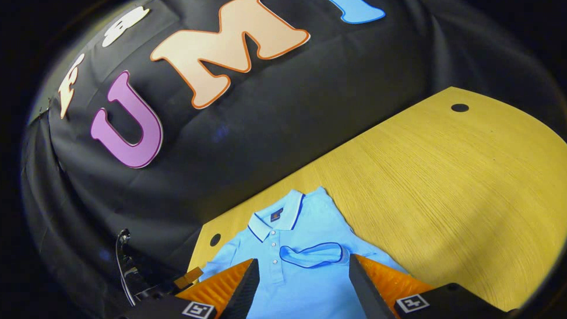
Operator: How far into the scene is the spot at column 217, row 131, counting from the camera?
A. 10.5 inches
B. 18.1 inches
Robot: B. 18.1 inches
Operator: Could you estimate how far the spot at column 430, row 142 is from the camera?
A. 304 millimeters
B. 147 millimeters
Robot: A. 304 millimeters
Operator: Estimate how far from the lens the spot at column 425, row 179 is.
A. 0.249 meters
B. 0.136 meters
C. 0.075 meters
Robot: A. 0.249 meters
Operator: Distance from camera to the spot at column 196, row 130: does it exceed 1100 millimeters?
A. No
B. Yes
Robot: A. No
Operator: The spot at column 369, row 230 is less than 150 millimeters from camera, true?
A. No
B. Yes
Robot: A. No
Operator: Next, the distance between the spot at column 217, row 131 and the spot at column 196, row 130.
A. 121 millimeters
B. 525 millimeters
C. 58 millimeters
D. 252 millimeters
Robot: C. 58 millimeters
